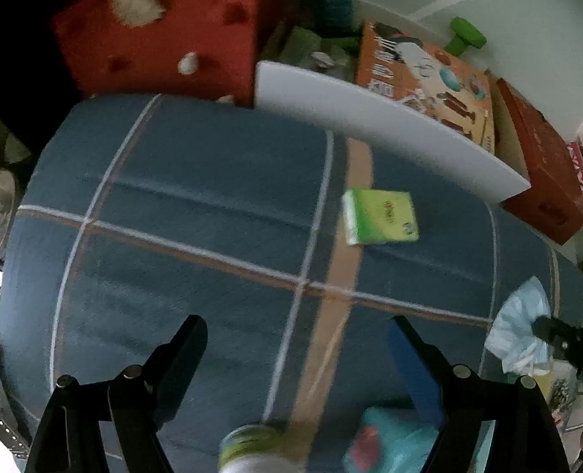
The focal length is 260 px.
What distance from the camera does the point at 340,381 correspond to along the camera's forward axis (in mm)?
195

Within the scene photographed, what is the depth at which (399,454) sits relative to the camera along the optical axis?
11.3 cm

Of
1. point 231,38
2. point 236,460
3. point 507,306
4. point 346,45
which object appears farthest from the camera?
point 346,45

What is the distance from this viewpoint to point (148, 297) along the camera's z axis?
182 mm

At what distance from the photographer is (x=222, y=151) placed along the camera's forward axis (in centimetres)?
22.9

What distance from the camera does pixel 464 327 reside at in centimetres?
22.6

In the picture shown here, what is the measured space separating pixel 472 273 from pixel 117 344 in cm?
36.4

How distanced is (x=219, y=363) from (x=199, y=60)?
30.8cm

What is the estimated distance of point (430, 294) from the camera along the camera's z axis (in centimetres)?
22.9

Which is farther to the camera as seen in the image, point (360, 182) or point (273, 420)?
point (360, 182)

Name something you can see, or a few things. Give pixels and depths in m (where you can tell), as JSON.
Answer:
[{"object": "white-capped green bottle", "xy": [260, 467], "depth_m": 0.112}, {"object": "mask", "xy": [519, 322]}, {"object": "bedspread", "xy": [194, 195], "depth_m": 0.212}, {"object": "green tissue pack", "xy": [381, 216], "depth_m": 0.215}, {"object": "teal packet", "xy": [390, 454], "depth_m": 0.121}]

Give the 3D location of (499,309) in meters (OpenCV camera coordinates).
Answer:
(0.261, 0.089, 0.241)

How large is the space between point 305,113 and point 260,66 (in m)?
0.077

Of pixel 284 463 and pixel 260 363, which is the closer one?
pixel 284 463

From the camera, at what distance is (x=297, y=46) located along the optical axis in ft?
0.827

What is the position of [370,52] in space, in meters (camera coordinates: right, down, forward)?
(0.105, -0.250, 0.277)

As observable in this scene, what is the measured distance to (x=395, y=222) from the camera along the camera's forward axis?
217 millimetres

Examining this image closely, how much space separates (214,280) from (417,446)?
0.194m
